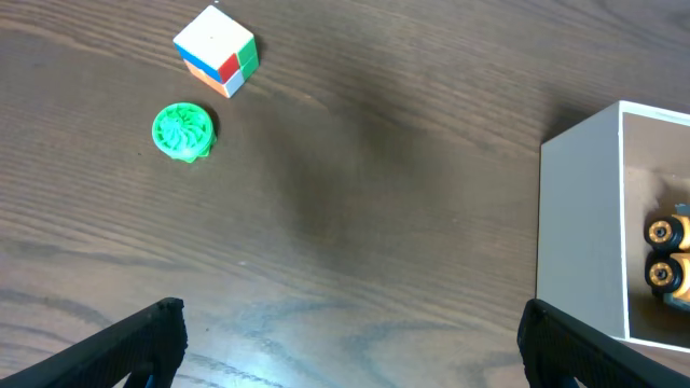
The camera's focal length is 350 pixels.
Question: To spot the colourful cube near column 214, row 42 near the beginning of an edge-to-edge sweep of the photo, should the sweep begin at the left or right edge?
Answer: Left.

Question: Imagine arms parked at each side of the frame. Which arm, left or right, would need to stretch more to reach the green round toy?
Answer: Right.

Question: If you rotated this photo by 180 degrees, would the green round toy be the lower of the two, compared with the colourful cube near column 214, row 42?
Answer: No.

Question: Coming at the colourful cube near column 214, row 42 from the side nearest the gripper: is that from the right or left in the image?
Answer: Right.

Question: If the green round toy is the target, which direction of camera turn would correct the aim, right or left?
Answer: Left.

